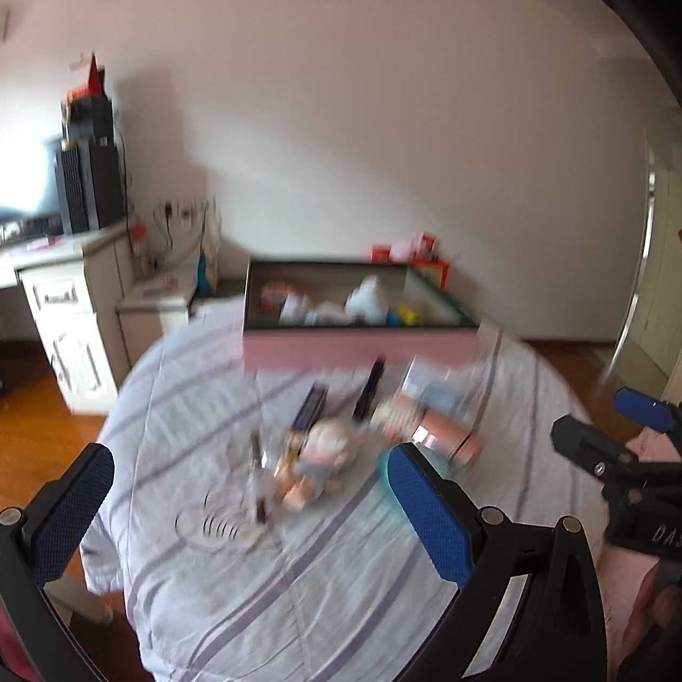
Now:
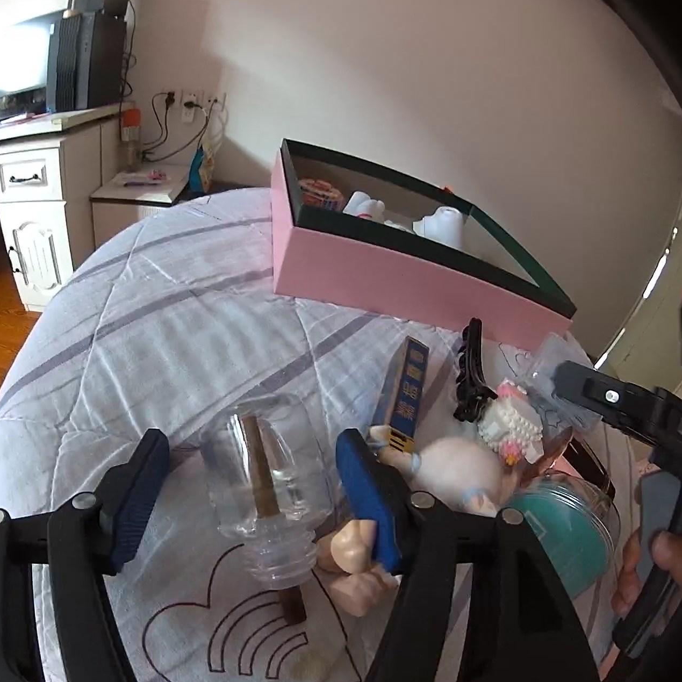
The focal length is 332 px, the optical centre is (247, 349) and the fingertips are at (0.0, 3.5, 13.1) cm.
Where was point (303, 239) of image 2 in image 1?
[251, 339]
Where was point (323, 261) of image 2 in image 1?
[269, 347]
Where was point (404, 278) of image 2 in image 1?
[325, 344]
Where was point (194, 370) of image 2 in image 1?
[200, 415]
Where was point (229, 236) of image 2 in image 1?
[218, 340]
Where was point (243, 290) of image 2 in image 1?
[225, 372]
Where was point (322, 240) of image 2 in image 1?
[264, 336]
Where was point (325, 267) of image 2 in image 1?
[271, 350]
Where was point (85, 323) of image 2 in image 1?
[142, 400]
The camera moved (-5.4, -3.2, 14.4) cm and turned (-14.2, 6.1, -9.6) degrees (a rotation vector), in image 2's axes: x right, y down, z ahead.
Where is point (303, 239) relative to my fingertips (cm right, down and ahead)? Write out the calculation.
Match in image 1: (251, 339)
Lens distortion: small
With the camera's turn undone = (251, 339) rotated by (14.2, -6.1, 9.6) degrees = (224, 252)
Parallax in x = 224 - 303 = -79 px
Pixels from centre = 224 - 247 = -23 px
Depth = (focal length · move right - pixels from centre · move ahead) / parallax = (332 · (-5.4) - (-23) · 14.4) / (-79) = (-1792.8 - (-331.2)) / (-79) = -1461.6 / (-79) = 18.5 cm
Right of the camera ≈ 3.3 cm
Down from the camera ≈ -6.5 cm
Offset = (right, down, depth) - fingertips = (3.3, -6.5, 18.5) - (0.0, 3.5, 13.1) = (3.3, -10.0, 5.4) cm
Would closing now pinch that exact spot? no
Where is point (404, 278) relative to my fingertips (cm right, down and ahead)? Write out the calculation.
Match in image 1: (325, 344)
Lens distortion: too large to triangulate
Estimated depth ≈ 18.7 cm
Right of the camera ≈ 9.8 cm
Down from the camera ≈ -4.5 cm
Offset = (right, down, depth) - fingertips = (9.8, -4.5, 18.7) - (0.0, 3.5, 13.1) = (9.8, -8.0, 5.6) cm
Would closing now pinch that exact spot? no
